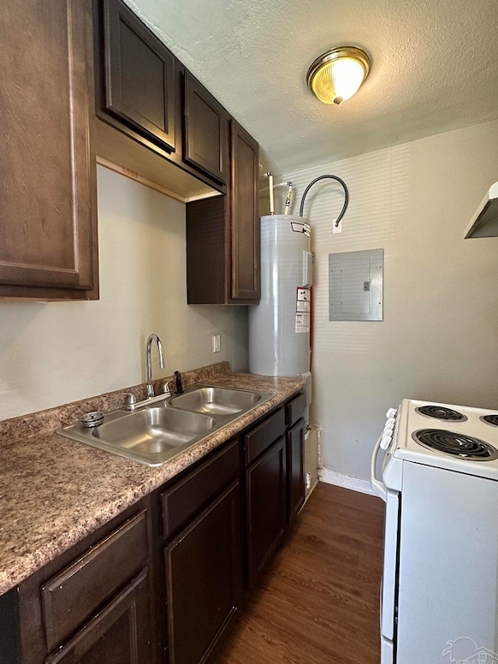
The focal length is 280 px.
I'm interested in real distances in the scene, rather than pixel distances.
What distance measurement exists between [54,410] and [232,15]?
1.68 m

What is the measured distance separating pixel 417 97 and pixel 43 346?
7.17 ft

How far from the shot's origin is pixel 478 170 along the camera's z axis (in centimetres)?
168

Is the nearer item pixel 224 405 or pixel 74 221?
pixel 74 221

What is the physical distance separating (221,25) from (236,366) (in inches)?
75.9

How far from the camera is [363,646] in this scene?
1.20 metres

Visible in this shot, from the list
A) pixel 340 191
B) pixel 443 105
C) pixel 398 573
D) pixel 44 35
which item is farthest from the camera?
pixel 340 191

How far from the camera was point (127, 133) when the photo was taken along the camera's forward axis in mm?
1024

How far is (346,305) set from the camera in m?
2.18

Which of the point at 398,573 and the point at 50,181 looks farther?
the point at 398,573

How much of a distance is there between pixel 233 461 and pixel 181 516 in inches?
12.1

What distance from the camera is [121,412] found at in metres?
1.30

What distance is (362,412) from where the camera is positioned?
216 cm

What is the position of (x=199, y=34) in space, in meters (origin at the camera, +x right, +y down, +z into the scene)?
(-0.20, -1.21, 1.11)

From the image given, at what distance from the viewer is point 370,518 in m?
1.93

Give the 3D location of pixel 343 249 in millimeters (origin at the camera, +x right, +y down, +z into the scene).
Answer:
(747, -652, 2164)

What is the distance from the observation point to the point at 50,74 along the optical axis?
779 mm

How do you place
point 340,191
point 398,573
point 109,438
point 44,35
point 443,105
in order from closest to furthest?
point 44,35 → point 398,573 → point 109,438 → point 443,105 → point 340,191

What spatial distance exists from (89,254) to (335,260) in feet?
5.92

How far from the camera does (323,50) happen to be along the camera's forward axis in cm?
118

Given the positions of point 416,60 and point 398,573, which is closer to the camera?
point 398,573

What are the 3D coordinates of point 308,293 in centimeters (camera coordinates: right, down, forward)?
(46, -29, 211)

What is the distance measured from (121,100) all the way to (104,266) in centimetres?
65
